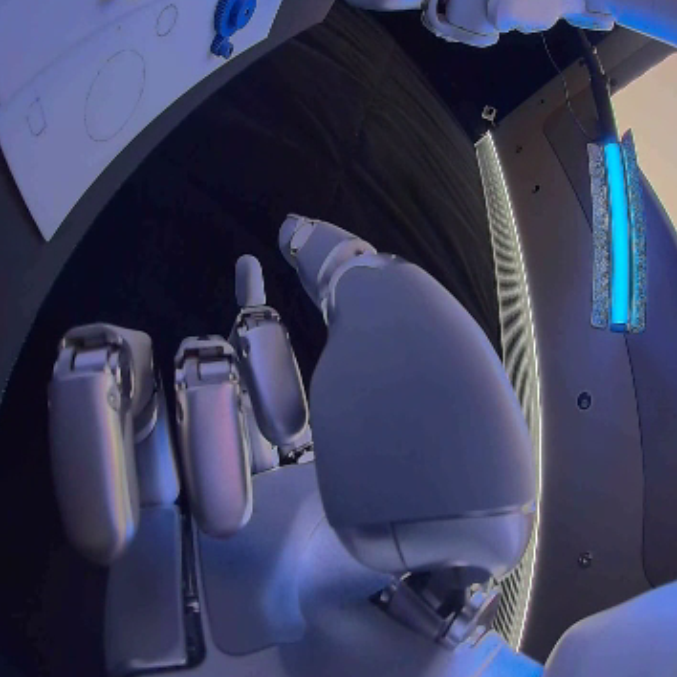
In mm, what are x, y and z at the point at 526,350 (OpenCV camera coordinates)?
(1281, 92, 1497)

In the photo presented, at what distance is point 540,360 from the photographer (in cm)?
139.6

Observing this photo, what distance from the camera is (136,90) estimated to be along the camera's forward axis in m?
0.128

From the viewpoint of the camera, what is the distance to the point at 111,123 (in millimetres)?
123

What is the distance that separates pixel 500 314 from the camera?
1.776 meters

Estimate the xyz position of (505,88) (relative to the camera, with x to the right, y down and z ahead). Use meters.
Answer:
(1.893, -2.129, 1.946)

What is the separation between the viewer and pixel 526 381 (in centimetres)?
142.9

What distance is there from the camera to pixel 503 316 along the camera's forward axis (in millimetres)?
1734

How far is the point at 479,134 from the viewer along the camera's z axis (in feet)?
8.036

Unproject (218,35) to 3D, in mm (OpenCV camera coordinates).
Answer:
(-123, -252, 173)

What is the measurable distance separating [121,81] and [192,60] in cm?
9.9

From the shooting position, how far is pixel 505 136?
213.4 centimetres

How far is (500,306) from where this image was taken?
1791 mm
